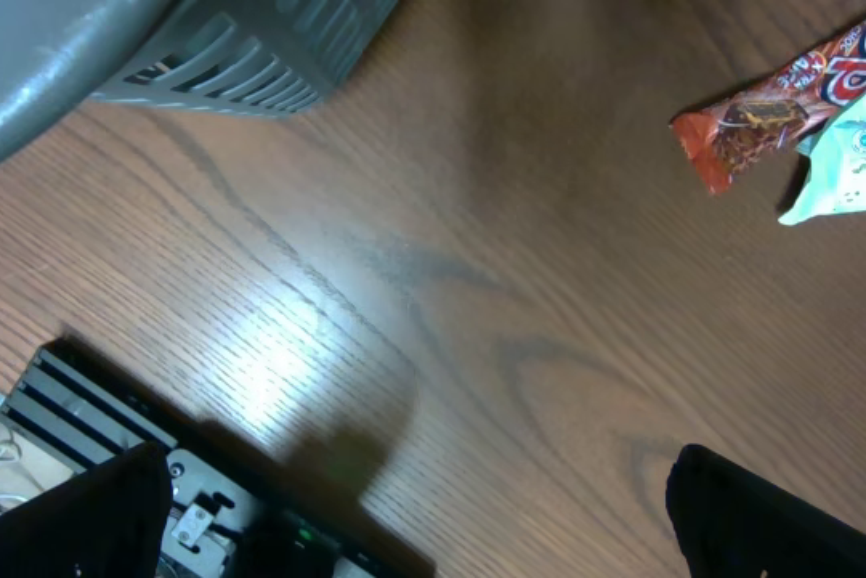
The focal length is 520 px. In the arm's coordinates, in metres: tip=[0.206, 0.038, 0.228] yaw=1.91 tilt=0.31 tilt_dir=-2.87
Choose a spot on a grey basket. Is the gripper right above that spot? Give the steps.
Grey basket: pixel (287, 50)
Where the gripper would land: (408, 288)
Gap right in the image ≈ -0.040 m
Gap up in the image ≈ 0.099 m
Image right, in the arm's axes = (cos(yaw), sin(yaw)) = (cos(1.91), sin(1.91)) = (-0.333, 0.943)
Image up, in the arm's axes = (-sin(yaw), cos(yaw)) = (-0.943, -0.333)
Move = gap right × image right + gap up × image up = -0.040 × (-0.333, 0.943) + 0.099 × (-0.943, -0.333) = (-0.080, -0.071) m
Goal = tip + move = (0.206, 0.038) + (-0.080, -0.071) = (0.126, -0.033) m
Distance to move = √((-0.080)² + (-0.071)²) = 0.107 m
Lined up (within 0.02 m)? 0.107 ≥ 0.02, so no
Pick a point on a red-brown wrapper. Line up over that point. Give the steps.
Red-brown wrapper: pixel (757, 121)
Where the gripper would land: (408, 288)
Gap right in the image ≈ 0.205 m
Gap up in the image ≈ 0.104 m
Image right, in the arm's axes = (cos(yaw), sin(yaw)) = (cos(1.91), sin(1.91)) = (-0.333, 0.943)
Image up, in the arm's axes = (-sin(yaw), cos(yaw)) = (-0.943, -0.333)
Move = gap right × image right + gap up × image up = 0.205 × (-0.333, 0.943) + 0.104 × (-0.943, -0.333) = (-0.166, 0.159) m
Goal = tip + move = (0.206, 0.038) + (-0.166, 0.159) = (0.040, 0.197) m
Distance to move = √((-0.166)² + 0.159²) = 0.230 m
Lined up to begin with (within 0.02 m)? 0.230 ≥ 0.02, so no
